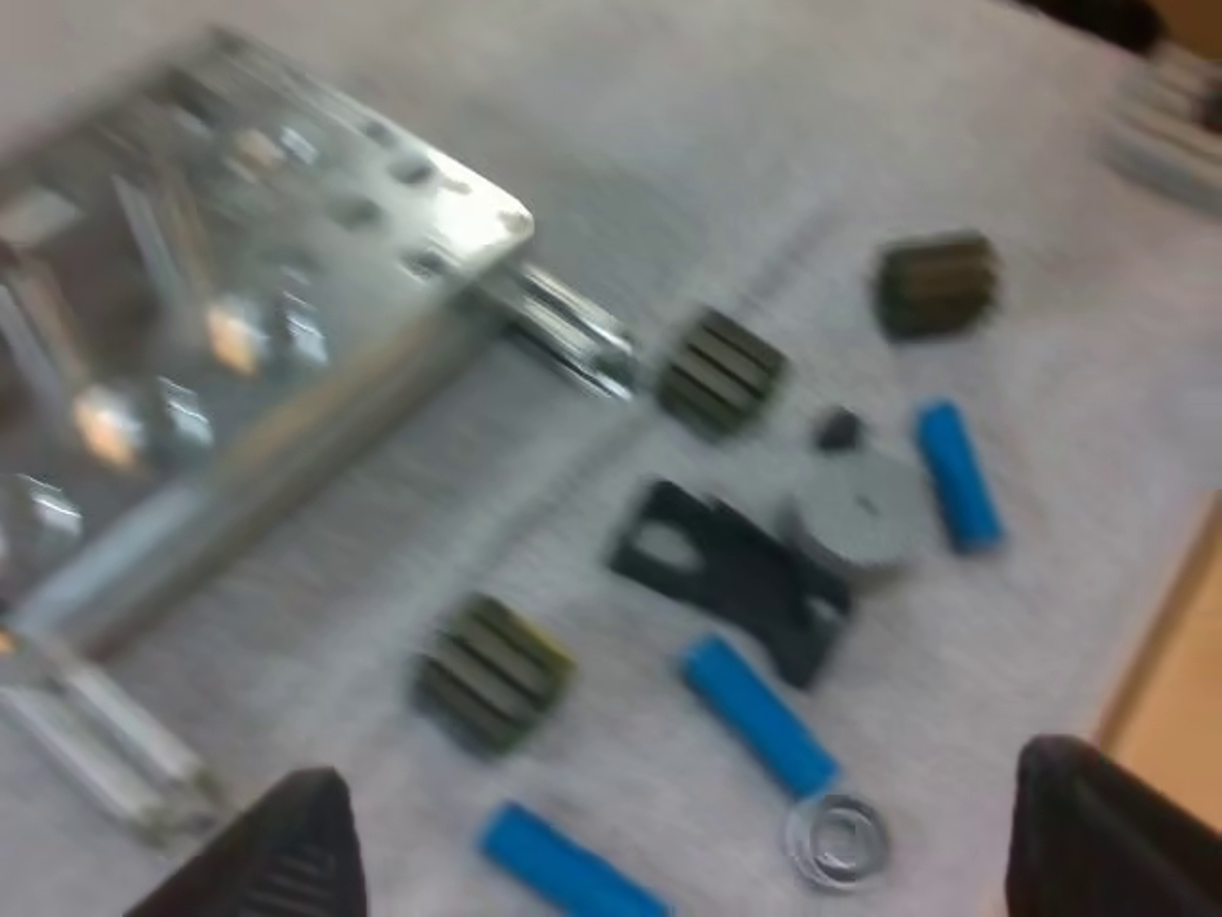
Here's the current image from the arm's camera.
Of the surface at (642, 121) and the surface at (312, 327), the surface at (642, 121) is lower.
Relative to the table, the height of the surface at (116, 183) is five centimetres.
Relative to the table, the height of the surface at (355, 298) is five centimetres.
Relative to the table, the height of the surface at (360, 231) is five centimetres.
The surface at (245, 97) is five centimetres above the table.
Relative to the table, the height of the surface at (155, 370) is five centimetres.
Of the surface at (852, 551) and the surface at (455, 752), the surface at (455, 752) is lower.
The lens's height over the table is thirty-seven centimetres.
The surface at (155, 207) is five centimetres above the table.
